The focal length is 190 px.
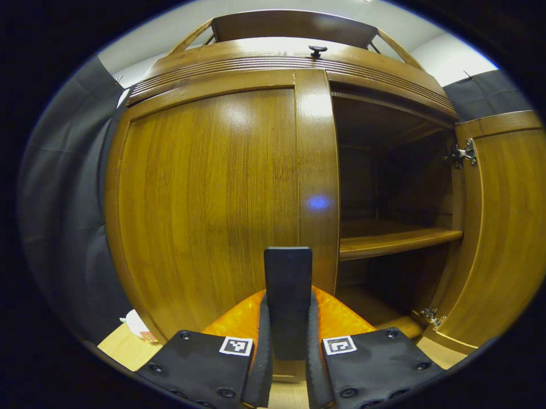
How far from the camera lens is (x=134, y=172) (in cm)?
18.0

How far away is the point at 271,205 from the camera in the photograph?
168 millimetres

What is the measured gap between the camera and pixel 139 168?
180mm

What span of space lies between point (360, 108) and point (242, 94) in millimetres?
173

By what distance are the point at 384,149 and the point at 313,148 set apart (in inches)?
16.30

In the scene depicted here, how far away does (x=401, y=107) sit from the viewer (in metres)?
0.19

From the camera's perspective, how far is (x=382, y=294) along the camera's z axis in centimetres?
43.9

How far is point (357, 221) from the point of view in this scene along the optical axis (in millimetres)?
491

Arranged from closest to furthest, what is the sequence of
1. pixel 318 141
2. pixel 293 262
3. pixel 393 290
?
pixel 293 262 < pixel 318 141 < pixel 393 290

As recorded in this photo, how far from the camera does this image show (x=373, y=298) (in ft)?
1.44

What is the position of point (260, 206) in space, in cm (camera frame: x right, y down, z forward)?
(-1.2, 0.2, 16.9)

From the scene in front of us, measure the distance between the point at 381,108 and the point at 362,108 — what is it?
0.102 ft

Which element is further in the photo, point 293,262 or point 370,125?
point 370,125

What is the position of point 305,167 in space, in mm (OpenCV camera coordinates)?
(29, -39, 161)

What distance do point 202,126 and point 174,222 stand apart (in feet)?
0.40

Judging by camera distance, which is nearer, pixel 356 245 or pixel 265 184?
pixel 265 184

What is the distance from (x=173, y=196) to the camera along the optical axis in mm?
178
